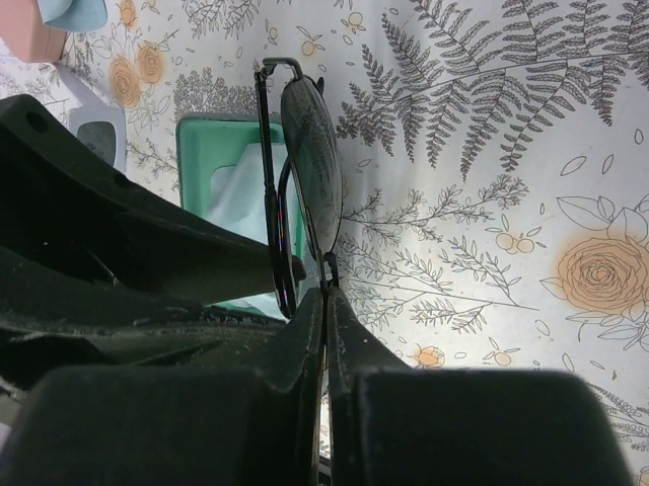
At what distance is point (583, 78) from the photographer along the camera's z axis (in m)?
0.17

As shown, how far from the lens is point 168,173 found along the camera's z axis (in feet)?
1.12

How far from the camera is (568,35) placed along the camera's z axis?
169 mm

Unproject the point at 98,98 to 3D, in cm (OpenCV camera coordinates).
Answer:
(-19.6, -12.7, 33.6)

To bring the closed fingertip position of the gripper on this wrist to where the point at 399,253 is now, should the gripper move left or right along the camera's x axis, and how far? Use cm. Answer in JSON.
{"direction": "right", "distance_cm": 4.6}

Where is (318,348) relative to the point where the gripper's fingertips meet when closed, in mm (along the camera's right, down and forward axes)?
(0, 3, -60)

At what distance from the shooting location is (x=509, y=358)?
0.24 m

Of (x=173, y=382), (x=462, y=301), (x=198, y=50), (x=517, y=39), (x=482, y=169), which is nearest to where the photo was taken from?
(x=173, y=382)

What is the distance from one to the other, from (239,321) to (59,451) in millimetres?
104

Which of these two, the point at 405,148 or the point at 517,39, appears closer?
the point at 517,39

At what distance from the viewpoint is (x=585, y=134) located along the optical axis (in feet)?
0.58

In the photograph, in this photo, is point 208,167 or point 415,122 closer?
point 415,122

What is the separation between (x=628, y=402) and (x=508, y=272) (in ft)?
0.31

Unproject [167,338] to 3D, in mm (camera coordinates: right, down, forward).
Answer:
(-47, 27, 116)

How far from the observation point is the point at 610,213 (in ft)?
0.60

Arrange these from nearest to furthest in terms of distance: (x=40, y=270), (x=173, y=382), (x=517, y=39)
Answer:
(x=173, y=382)
(x=40, y=270)
(x=517, y=39)

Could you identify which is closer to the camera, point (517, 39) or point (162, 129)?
point (517, 39)

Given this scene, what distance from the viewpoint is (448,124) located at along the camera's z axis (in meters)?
0.21

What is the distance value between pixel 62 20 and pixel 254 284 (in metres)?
0.30

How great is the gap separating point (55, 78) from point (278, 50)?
10.62 inches

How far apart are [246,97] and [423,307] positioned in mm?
183

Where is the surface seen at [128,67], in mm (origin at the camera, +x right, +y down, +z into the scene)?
(-162, -146, 318)

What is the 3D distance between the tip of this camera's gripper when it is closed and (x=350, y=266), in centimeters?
12.8

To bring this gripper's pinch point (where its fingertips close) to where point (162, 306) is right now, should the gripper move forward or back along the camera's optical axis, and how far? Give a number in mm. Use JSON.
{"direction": "back", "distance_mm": 27}

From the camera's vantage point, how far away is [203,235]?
0.15 m

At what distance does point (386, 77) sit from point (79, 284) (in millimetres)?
178

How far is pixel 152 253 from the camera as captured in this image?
0.16 metres
